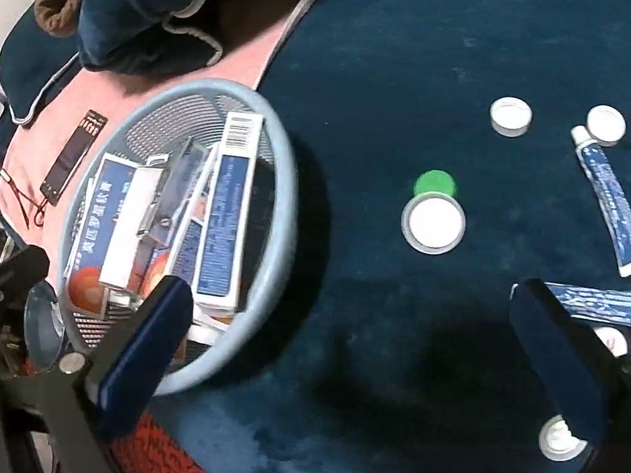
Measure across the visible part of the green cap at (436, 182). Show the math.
Actual span ≈ 2.8 cm
Opposite edges: (414, 182), (455, 183)
Apparent span = √((455 - 414)² + (183 - 182)²) = 41 px
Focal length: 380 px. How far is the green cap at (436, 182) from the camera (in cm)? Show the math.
Distance = focal length × actual span / apparent span = 380 × 2.8 / 41 = 26.0 cm
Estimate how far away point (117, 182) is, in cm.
24.5
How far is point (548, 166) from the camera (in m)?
0.233
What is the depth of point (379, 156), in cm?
28.2
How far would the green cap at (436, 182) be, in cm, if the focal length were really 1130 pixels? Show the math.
Distance = focal length × actual span / apparent span = 1130 × 2.8 / 41 = 77.2 cm
